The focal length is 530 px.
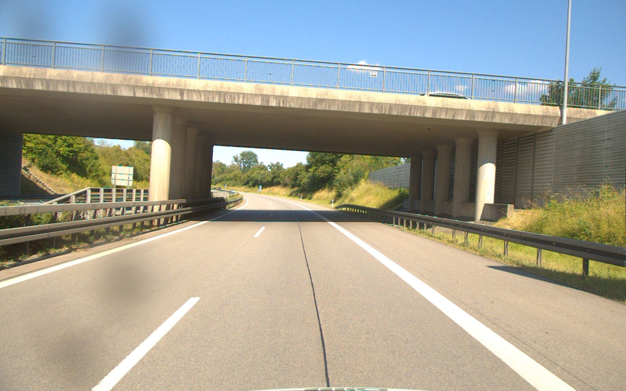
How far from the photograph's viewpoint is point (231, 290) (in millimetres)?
8458

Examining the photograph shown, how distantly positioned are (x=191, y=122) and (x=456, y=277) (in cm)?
2323

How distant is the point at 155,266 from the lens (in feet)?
37.5

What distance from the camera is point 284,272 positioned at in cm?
1066

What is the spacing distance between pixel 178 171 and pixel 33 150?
100 ft

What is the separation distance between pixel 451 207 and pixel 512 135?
5584 millimetres

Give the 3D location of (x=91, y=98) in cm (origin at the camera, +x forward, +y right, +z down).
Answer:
(2464, -1062, -420)

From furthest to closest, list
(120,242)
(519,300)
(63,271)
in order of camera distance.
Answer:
(120,242) → (63,271) → (519,300)

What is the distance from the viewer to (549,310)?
23.4 ft

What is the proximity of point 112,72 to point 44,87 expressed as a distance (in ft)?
9.70

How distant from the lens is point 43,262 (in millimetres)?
12185

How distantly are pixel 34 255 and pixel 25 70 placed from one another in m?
14.0

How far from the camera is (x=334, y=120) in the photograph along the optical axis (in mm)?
26769

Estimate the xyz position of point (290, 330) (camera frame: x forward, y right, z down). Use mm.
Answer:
(6093, -314, 1524)

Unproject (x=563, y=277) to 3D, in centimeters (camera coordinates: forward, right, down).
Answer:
(1008, 471, 156)

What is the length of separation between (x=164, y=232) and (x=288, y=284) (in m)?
14.1

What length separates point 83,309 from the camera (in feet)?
23.6

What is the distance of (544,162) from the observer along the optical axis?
25.6 m

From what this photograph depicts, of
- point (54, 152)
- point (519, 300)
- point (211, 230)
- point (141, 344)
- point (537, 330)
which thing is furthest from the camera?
point (54, 152)

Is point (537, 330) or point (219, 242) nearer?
point (537, 330)

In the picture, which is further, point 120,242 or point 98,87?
point 98,87

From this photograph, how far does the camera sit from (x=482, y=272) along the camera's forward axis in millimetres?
10682

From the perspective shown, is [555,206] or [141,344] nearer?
[141,344]
